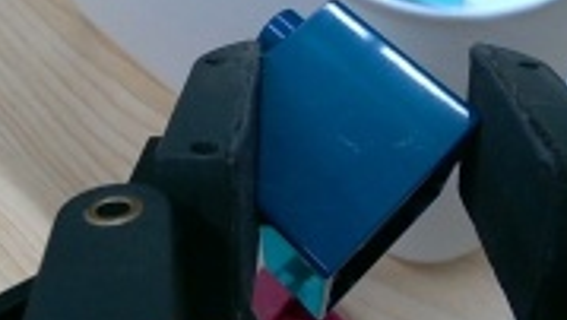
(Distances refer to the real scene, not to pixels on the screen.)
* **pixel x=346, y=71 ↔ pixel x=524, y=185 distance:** 3cm
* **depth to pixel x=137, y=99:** 33cm
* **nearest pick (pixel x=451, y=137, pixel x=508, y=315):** pixel x=451, y=137
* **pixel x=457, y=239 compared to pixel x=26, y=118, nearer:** pixel x=457, y=239
